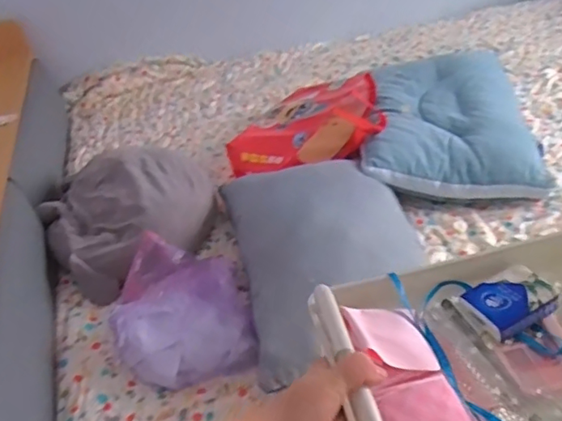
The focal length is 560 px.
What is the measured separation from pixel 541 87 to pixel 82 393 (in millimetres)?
1525

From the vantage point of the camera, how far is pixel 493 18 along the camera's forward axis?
2.131 metres

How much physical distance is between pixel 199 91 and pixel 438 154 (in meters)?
0.922

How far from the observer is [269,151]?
1464mm

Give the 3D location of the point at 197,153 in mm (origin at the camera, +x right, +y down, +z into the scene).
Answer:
(-247, -168, 1665)

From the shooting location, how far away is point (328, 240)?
1070 millimetres

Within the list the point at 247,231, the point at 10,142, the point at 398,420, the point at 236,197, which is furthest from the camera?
the point at 10,142

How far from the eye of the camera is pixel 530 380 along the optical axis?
488 mm

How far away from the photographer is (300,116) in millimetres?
1521

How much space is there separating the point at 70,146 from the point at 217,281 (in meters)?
0.895

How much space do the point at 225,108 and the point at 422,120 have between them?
67.0cm

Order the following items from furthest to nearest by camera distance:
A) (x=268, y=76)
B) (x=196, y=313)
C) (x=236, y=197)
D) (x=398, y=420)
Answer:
(x=268, y=76), (x=236, y=197), (x=196, y=313), (x=398, y=420)

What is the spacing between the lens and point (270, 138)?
148.3 centimetres

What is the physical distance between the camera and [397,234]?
3.681 feet

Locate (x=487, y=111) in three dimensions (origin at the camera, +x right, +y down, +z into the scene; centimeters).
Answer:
(55.1, -26.4, 150.4)

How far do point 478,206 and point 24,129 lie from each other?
1149 millimetres

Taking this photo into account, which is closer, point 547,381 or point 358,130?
point 547,381

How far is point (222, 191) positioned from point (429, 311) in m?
0.880

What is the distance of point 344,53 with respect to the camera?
6.766 feet

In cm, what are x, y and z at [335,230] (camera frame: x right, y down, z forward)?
(10.5, 3.8, 108.5)

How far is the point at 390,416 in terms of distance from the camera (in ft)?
1.472

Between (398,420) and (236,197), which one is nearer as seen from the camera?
(398,420)

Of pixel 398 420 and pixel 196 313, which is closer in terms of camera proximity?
pixel 398 420
